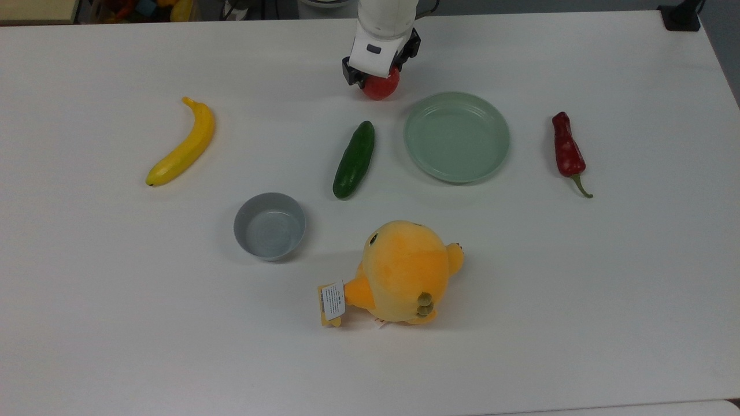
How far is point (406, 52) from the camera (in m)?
0.95
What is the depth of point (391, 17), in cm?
71.6
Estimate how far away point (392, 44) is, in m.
0.78
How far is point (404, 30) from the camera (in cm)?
77.0
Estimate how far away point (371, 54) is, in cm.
78.0
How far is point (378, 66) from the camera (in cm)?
78.1
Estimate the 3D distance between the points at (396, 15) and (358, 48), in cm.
8.9
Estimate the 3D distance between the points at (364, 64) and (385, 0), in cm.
11.9
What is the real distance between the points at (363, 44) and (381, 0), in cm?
10.3
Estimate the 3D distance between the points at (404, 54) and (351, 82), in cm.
11.4
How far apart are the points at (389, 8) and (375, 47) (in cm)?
9.0
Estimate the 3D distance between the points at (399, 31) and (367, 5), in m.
0.07
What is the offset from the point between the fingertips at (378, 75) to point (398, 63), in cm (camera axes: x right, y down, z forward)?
3.7, -1.7, -2.2
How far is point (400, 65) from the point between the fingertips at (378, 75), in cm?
4.9
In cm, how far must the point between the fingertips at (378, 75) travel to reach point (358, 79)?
6.8
